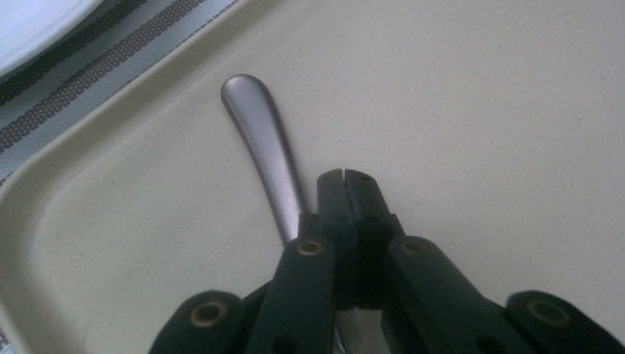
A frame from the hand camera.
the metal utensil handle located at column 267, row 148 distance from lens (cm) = 12.3
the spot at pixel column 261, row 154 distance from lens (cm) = 12.2
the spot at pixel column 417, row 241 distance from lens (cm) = 7.4
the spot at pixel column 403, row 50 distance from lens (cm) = 13.9
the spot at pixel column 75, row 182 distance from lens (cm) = 12.1
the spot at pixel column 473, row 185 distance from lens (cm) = 11.7
